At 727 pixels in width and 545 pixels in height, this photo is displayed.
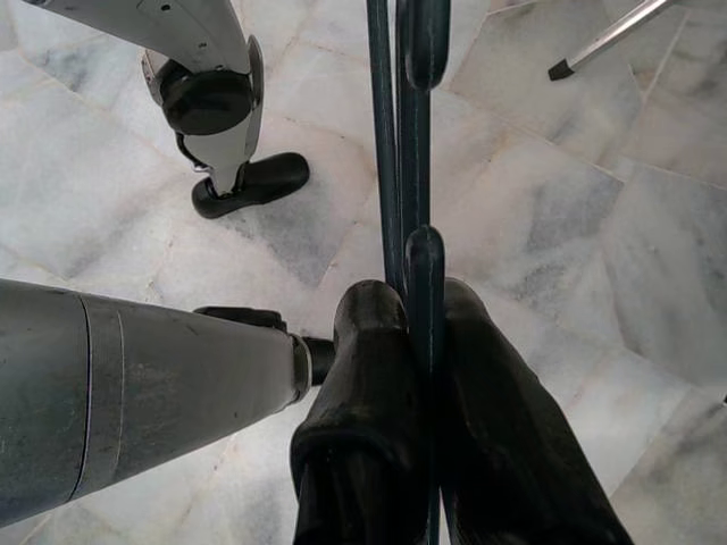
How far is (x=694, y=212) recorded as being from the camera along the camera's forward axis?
0.75 metres

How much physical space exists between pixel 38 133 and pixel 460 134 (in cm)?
72.3

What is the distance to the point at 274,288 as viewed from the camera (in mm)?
727

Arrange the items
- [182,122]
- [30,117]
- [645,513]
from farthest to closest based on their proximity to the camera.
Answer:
[30,117] → [645,513] → [182,122]

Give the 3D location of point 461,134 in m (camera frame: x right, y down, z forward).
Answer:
(0.162, -0.222, 0.769)

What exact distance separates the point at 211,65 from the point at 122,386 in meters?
0.28

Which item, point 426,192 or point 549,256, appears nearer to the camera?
point 426,192

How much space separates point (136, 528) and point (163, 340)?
64.0cm

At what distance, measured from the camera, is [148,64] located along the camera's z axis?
38.3 cm

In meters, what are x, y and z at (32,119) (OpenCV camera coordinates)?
(-0.576, -0.256, 0.792)

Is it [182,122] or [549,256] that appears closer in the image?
[182,122]

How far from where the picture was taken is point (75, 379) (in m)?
0.16

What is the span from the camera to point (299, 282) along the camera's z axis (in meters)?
0.73

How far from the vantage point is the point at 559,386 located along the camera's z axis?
0.70 m

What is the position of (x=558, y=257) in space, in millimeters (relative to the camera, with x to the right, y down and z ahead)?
(309, -16, 734)

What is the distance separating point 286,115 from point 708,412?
0.81m

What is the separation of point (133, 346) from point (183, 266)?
1.913 ft

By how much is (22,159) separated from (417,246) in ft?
3.10

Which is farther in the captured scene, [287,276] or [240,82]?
[287,276]

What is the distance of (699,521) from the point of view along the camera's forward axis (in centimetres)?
66.9

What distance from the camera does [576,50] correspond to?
79.8cm

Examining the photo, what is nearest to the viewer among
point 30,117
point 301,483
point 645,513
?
point 301,483

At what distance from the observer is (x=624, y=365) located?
706 millimetres
